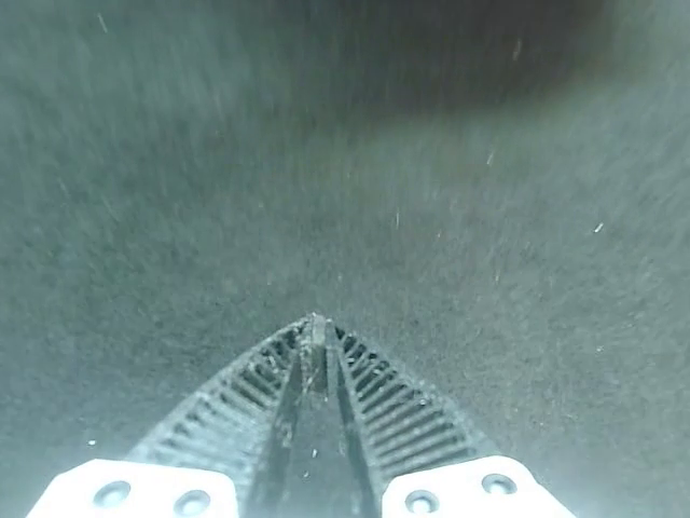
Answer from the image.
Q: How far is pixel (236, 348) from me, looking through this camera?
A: roughly 6.1 in
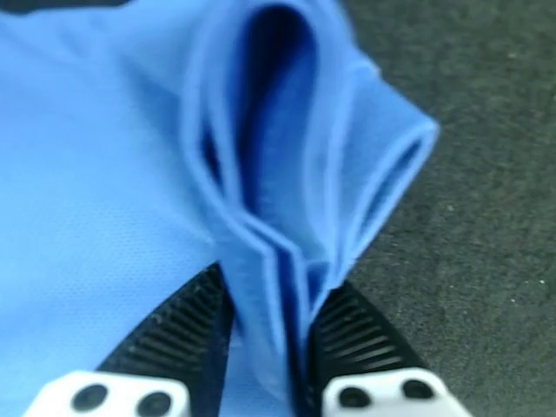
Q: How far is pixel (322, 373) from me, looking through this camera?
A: roughly 3.2 in
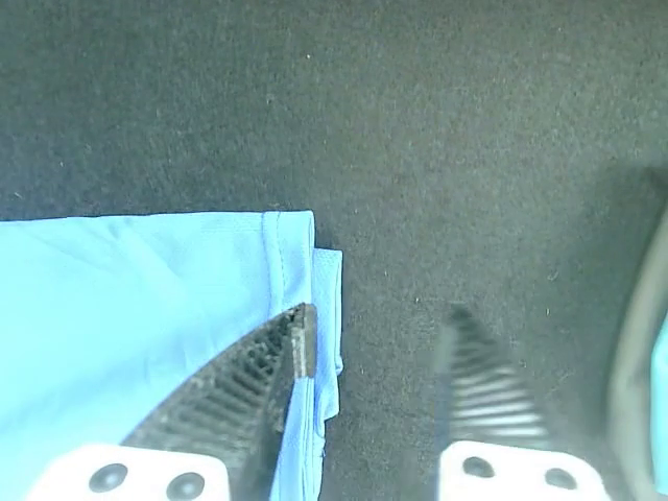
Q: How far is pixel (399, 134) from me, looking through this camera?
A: roughly 7.5 in
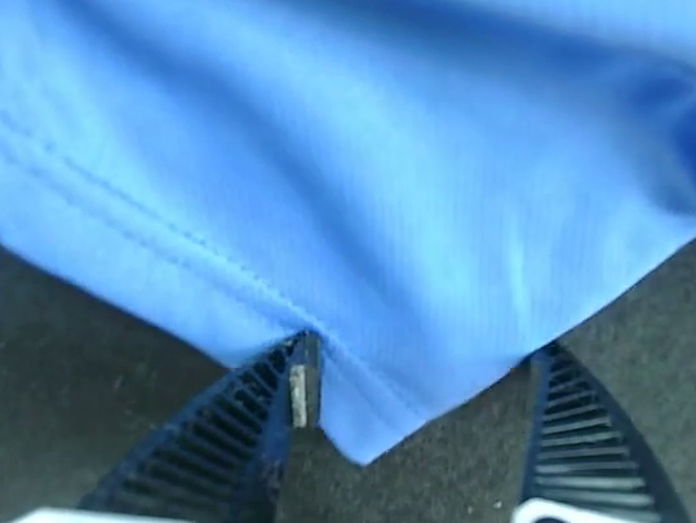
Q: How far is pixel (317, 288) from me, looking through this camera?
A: roughly 4.9 in
